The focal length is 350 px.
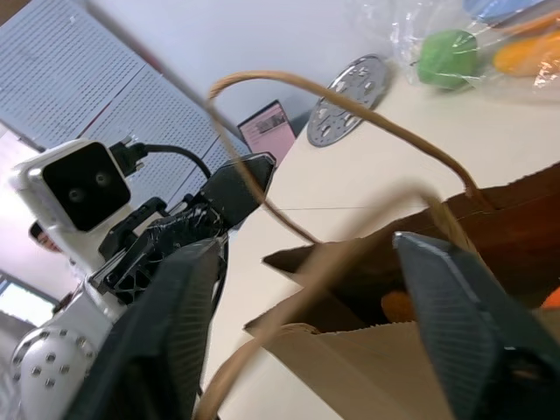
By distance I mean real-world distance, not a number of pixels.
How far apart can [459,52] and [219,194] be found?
1.294 ft

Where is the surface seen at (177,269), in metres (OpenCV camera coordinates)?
(-0.023, 0.014, 0.080)

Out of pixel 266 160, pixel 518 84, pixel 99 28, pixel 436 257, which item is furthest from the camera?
pixel 99 28

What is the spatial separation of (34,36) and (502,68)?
1.132 m

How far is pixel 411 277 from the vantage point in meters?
0.097

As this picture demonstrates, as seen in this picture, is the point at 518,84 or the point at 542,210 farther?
the point at 518,84

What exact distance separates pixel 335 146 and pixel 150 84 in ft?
2.345

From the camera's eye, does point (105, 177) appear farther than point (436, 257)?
Yes

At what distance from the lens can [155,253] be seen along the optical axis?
17.5cm

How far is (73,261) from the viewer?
0.193 metres

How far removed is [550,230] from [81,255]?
258mm

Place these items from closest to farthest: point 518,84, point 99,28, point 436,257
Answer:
point 436,257 → point 518,84 → point 99,28

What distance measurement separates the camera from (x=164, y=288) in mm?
74

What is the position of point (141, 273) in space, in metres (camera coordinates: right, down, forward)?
(-0.068, 0.032, 0.173)

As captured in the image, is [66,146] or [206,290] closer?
[206,290]

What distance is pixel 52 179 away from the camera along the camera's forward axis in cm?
17.0

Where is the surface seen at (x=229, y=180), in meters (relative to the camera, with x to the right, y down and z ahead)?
(-0.023, -0.015, 0.174)

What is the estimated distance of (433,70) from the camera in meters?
0.454

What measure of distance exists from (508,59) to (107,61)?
103.2 cm

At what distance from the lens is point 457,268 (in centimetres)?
7.6

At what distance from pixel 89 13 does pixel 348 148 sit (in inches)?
36.59

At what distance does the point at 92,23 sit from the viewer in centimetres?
100.0

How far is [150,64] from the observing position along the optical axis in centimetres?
108.9
